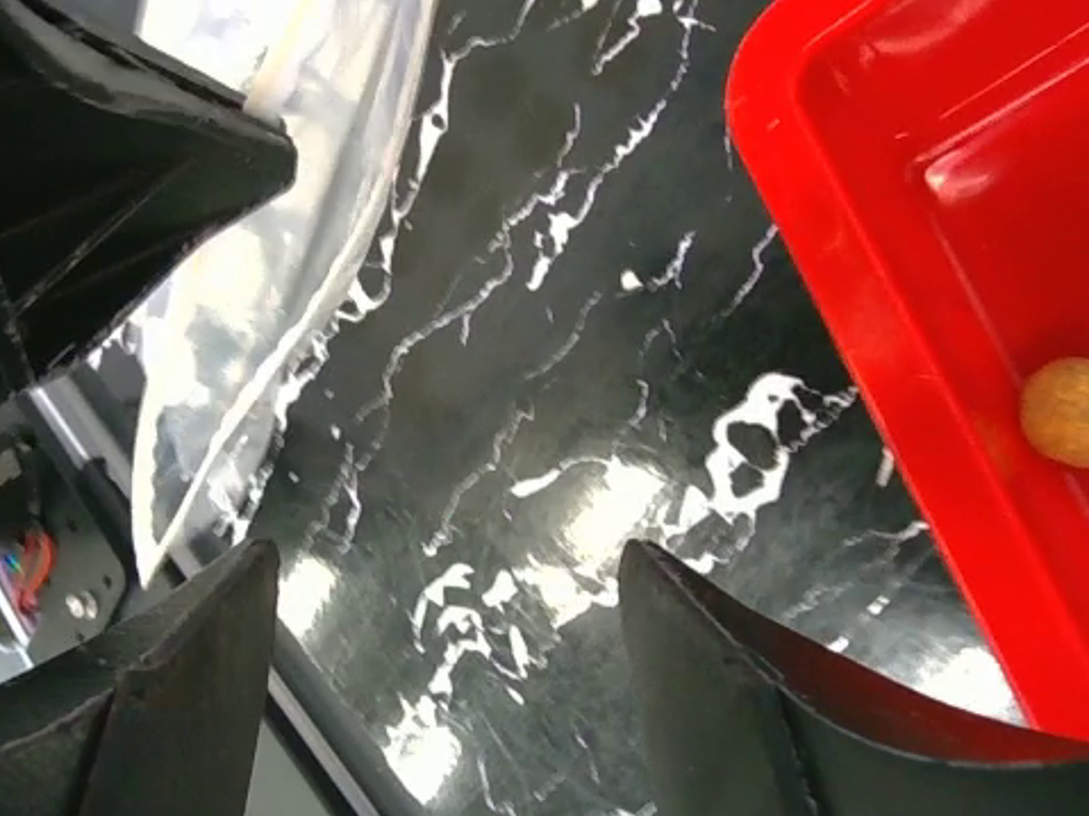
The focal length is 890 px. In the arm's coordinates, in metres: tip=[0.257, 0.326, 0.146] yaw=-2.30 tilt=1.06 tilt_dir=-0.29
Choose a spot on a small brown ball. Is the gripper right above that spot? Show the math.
Small brown ball: at (1081, 414)
Spot straight below the gripper: (734, 526)
Error right in the picture: about 0.084 m
Error up in the picture: about 0.027 m
Picture right, in the arm's axes = (cos(yaw), sin(yaw)) = (cos(-2.30), sin(-2.30)) = (-0.666, -0.746)
Picture up, in the arm's axes = (-sin(yaw), cos(yaw)) = (0.746, -0.666)
Move = error right * picture right + error up * picture up = 0.084 * (-0.666, -0.746) + 0.027 * (0.746, -0.666) = (-0.036, -0.081) m
Target = tip + move = (0.257, 0.326) + (-0.036, -0.081) = (0.221, 0.245) m
Length of the move = sqrt((-0.036)^2 + (-0.081)^2) = 0.089 m
Lined up (within 0.02 m)? 0.089 >= 0.02, so no
